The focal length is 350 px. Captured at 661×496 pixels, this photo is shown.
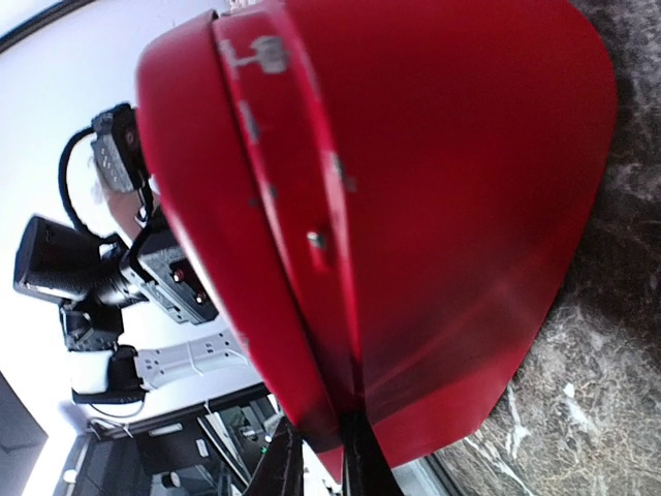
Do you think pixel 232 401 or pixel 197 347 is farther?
pixel 232 401

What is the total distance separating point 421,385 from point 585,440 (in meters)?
0.059

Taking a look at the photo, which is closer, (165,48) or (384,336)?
(165,48)

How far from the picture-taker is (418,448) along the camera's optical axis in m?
0.134

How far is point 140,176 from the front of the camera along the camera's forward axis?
0.684ft

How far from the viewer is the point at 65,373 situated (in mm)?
715

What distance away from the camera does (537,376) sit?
98 mm

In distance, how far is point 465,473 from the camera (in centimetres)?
19.4

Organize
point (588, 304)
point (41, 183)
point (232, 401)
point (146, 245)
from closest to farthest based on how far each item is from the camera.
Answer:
point (588, 304), point (146, 245), point (41, 183), point (232, 401)

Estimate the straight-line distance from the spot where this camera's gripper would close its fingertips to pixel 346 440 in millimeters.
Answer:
22

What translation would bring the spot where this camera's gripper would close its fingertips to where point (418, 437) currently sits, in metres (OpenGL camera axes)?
(0.038, -0.022, -0.028)

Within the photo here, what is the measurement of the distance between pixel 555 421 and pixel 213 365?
0.520m

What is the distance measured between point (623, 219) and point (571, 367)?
0.049 meters

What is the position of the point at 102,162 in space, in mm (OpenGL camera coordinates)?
(-137, 54, -189)

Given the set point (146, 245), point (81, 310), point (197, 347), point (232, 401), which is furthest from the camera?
point (232, 401)

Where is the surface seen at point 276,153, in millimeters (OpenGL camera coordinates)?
(-6, 13, -47)

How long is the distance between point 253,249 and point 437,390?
0.075m

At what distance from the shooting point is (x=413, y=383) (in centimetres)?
8.7

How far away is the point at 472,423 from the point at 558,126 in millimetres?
134

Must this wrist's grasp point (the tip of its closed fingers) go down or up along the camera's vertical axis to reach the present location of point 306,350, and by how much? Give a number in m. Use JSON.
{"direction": "up", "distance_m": 0.032}

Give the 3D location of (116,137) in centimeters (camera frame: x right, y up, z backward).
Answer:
(-12.3, 6.6, -18.1)

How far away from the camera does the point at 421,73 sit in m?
0.045

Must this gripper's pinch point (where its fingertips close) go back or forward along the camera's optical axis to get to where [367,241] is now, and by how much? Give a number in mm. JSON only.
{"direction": "back", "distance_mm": 37}

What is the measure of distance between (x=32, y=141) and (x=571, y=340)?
2.936ft

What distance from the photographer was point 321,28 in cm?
4.3

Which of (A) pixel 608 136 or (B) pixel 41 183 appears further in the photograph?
(B) pixel 41 183

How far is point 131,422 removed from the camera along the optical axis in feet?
2.604
